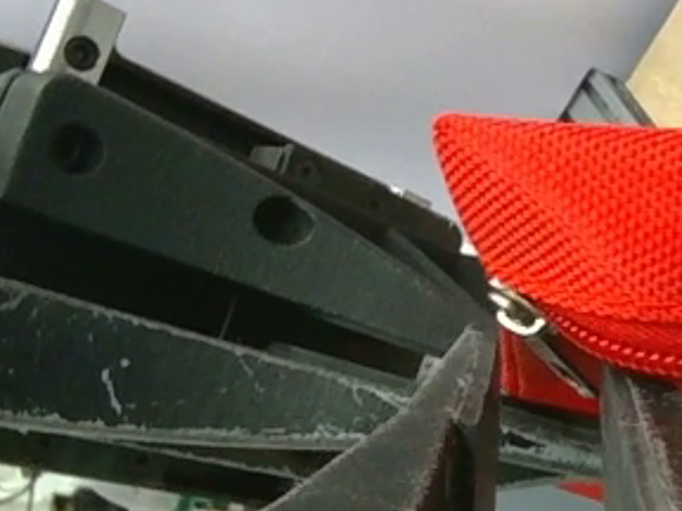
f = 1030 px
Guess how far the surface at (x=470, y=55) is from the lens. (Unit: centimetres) 72.9
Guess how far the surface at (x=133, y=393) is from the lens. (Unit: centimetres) 16.7
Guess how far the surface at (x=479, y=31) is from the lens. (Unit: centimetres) 71.8
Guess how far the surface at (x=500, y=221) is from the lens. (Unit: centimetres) 13.7
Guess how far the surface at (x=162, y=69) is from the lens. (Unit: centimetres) 71.4
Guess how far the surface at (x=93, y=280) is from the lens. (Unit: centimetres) 17.2
